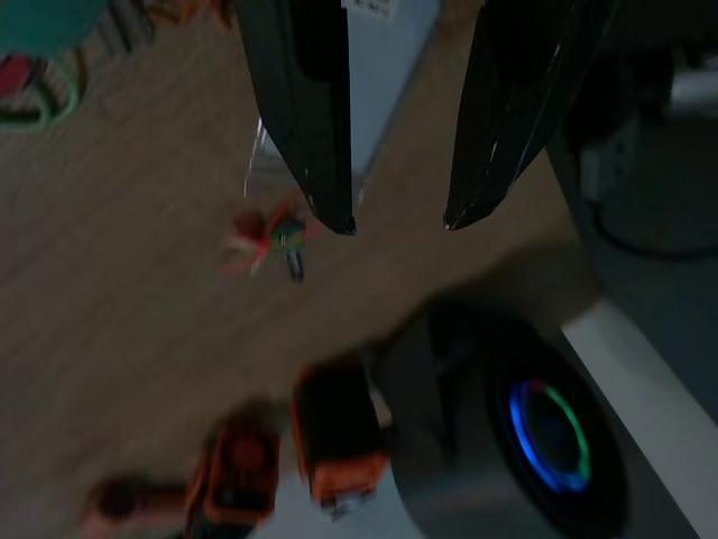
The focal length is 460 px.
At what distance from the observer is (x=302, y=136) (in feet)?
0.246

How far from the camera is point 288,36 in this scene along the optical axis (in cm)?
6.3

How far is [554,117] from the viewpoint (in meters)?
0.073

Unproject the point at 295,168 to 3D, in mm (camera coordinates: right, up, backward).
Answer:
(-12, 17, -83)

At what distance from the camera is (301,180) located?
0.085 m

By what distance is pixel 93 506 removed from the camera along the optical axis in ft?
1.567

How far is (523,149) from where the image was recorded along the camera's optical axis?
7.8 cm

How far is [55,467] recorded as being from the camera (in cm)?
43.5

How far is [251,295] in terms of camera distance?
36.3 centimetres

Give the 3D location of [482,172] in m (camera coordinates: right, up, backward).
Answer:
(0.023, 0.017, -0.083)

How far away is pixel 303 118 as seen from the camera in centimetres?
7.2

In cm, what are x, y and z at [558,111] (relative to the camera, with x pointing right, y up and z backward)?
(3.2, 2.4, -7.2)
